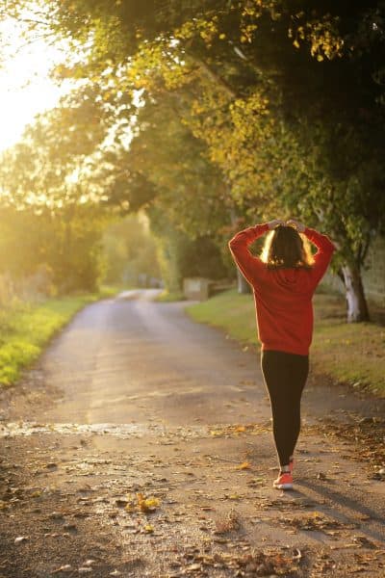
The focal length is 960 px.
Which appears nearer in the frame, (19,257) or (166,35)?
(166,35)

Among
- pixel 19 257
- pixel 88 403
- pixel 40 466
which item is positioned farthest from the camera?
pixel 19 257

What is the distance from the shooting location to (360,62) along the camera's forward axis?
15.9 meters

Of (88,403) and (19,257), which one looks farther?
(19,257)

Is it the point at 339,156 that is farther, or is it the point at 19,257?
the point at 19,257

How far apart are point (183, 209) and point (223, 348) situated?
1803 centimetres

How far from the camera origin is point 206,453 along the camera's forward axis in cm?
927

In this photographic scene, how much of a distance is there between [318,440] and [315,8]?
277 inches

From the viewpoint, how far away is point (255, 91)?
61.6ft

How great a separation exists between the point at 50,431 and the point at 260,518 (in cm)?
494

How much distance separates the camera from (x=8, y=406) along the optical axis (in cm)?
1348

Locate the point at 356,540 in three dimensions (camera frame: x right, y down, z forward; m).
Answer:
(1.02, 1.56, 5.96)

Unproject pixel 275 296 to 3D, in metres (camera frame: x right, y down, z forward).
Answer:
(0.66, 0.06, 7.62)

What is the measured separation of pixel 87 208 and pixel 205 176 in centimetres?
1649

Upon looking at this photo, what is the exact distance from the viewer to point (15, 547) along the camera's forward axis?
6.12m

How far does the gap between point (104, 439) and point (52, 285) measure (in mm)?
56049

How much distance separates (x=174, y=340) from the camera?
25.1 metres

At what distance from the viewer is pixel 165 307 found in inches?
1861

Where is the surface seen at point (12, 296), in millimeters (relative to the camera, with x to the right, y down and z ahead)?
(-7032, 283, 37656)

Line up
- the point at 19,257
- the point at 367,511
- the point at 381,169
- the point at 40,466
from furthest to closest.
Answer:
the point at 19,257, the point at 381,169, the point at 40,466, the point at 367,511

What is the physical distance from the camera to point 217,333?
27141 millimetres

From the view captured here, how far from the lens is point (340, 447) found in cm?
937

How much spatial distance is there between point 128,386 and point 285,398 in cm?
789
